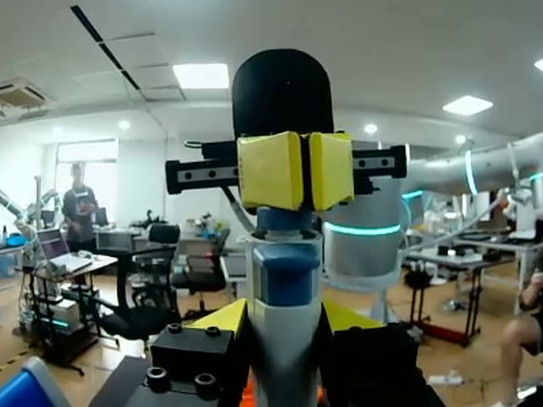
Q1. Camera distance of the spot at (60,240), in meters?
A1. 1.825 meters

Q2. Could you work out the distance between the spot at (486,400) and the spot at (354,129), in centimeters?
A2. 463.6 centimeters

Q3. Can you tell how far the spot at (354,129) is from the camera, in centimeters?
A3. 493.0 centimeters

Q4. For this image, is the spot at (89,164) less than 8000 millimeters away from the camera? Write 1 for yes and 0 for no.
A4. 1

